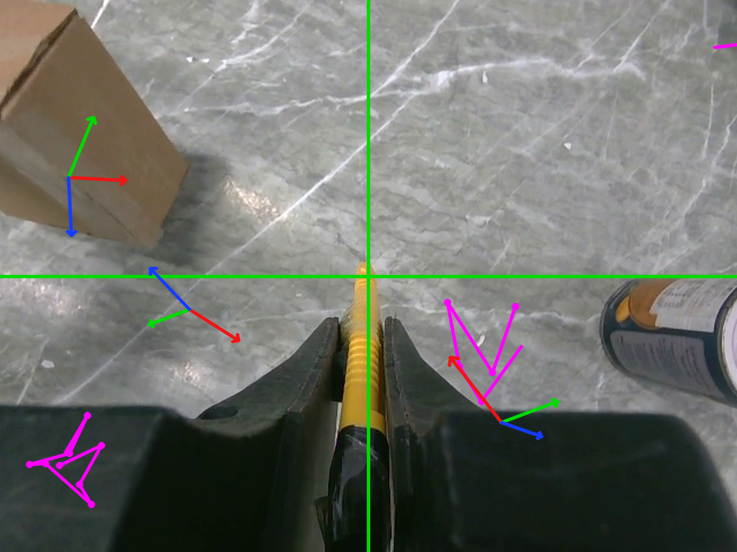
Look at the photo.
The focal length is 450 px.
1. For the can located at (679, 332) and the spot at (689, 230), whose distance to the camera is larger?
The spot at (689, 230)
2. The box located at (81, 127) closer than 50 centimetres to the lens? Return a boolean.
True
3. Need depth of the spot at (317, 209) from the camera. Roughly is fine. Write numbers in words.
Thirty-one centimetres
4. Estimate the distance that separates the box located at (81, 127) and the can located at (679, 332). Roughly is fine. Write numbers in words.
Thirty-one centimetres
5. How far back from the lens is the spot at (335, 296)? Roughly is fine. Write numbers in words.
Thirty-one centimetres
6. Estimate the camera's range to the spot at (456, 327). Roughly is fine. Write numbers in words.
Thirty-one centimetres
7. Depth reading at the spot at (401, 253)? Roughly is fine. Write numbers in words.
Thirty-one centimetres
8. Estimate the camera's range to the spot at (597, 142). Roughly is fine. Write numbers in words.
Thirty-three centimetres
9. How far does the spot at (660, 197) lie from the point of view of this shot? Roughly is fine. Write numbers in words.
Thirty-three centimetres
